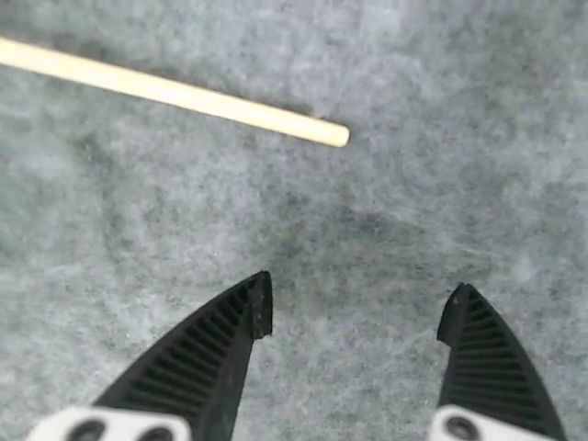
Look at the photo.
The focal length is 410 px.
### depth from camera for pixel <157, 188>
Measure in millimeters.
120

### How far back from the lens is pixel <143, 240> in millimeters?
122

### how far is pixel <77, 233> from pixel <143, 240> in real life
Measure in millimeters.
19

